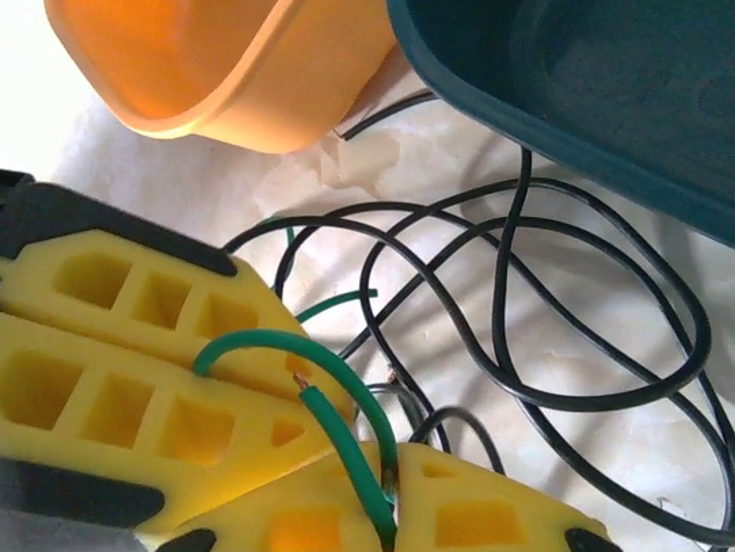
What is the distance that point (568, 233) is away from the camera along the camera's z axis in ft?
0.53

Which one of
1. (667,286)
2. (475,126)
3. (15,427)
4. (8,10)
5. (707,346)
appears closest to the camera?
(15,427)

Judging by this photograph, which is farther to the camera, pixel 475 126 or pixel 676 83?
pixel 475 126

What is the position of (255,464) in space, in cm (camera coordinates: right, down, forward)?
(-1.7, 3.0, 8.4)

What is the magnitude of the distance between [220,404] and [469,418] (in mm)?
111

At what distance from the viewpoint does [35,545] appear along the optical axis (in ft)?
0.26

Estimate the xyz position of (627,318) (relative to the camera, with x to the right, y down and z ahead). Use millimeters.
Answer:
(77, 12, 155)

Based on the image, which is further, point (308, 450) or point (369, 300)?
point (369, 300)

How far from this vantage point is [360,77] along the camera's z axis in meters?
0.20

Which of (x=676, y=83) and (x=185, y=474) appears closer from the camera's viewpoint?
(x=185, y=474)

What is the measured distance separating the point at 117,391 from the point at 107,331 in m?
0.01

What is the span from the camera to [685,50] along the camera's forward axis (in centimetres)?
15.0

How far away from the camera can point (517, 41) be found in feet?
0.56

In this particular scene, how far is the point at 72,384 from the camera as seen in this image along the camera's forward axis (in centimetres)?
8.1

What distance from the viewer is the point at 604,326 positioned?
0.519ft

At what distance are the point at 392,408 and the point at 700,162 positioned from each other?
0.408 ft

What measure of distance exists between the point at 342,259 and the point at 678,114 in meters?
0.12

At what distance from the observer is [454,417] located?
180mm

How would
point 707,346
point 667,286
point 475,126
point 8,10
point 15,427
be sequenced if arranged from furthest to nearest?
point 8,10 > point 475,126 > point 667,286 > point 707,346 > point 15,427

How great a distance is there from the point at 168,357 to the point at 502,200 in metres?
0.13

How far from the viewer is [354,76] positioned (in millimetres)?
197

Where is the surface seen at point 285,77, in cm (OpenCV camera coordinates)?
(-2.6, -6.4, 17.2)

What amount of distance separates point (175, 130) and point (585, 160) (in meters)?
0.13
